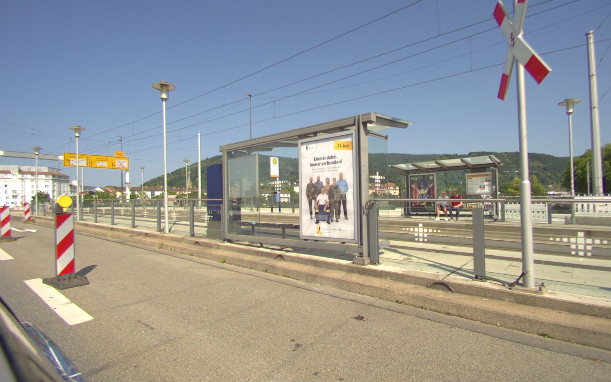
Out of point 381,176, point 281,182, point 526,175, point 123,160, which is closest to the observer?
point 526,175

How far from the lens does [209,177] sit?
8515 millimetres

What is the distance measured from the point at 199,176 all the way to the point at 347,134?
124 feet

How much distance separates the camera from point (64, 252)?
8568 millimetres

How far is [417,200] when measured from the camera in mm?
4562

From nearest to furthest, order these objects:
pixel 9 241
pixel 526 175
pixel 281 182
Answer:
pixel 526 175, pixel 281 182, pixel 9 241

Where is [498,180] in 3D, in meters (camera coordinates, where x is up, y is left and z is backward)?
(0.40, -8.12, -13.02)

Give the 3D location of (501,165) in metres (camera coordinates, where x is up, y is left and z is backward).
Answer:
(0.96, -8.16, -12.92)

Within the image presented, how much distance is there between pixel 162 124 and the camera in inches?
376

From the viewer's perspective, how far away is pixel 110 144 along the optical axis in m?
32.8

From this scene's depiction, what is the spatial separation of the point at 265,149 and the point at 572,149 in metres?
11.2

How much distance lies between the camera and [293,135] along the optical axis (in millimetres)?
6087

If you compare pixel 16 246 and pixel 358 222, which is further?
pixel 16 246

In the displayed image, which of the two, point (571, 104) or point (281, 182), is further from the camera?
point (571, 104)

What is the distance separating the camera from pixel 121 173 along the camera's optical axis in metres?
55.5

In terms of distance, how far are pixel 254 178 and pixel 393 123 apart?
123 inches

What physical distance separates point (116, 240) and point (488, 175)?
14550 mm

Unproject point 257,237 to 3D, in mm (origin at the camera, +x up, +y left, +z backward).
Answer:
(-1253, 1153, -8559)

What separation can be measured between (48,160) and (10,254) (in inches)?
1851

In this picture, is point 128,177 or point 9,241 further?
point 128,177

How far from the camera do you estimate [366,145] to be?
16.8ft

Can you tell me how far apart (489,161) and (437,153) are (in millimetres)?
2262

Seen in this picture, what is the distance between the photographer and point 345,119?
5.36 meters
